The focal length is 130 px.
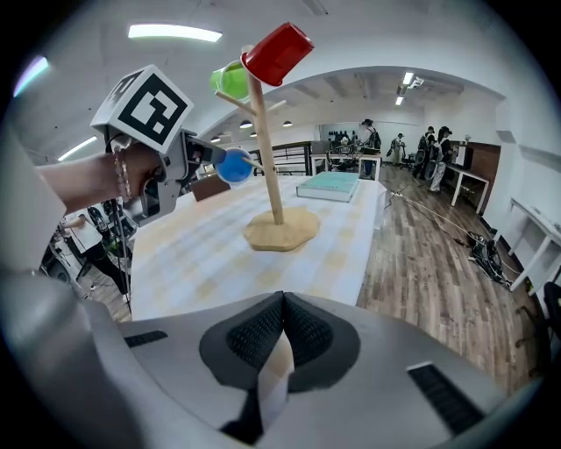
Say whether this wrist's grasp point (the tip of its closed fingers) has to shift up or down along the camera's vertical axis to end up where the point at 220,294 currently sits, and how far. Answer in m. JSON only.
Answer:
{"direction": "down", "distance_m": 0.043}

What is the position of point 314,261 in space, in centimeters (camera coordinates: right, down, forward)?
(4.8, 5.3, 19.7)

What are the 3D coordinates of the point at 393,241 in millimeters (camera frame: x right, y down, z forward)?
(1228, 158, 1222)

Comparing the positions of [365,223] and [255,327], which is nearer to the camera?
[255,327]

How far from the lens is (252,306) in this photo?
7.9 cm

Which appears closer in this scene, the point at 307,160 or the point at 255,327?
the point at 255,327

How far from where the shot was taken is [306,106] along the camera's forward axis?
3.88 metres

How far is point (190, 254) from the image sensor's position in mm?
251

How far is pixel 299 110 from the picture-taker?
403.9 cm

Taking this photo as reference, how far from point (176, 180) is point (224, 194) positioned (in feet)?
1.68

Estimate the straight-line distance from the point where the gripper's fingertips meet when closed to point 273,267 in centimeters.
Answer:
9.3

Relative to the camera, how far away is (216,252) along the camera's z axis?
24.8 centimetres

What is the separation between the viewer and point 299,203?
0.39 m

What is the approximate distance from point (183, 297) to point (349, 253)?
0.27 m

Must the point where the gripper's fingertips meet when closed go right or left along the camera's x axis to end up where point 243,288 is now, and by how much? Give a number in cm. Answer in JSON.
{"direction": "left", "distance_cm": 4.9}

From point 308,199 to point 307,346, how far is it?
377mm

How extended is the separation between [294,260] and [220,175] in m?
0.21

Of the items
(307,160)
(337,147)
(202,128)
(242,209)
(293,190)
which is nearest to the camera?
(242,209)

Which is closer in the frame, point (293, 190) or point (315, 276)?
point (315, 276)

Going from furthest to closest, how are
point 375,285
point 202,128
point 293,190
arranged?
point 202,128, point 375,285, point 293,190

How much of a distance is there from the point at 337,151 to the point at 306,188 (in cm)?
216.8

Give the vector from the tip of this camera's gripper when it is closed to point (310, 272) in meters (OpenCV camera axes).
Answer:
(0.047, 0.011, 0.076)

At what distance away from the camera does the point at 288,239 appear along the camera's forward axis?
0.23m

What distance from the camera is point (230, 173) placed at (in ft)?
0.79

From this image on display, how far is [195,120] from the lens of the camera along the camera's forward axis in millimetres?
3526

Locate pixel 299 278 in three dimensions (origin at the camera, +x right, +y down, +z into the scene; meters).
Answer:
(0.023, 0.071, 0.176)

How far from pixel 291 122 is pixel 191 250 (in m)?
5.98
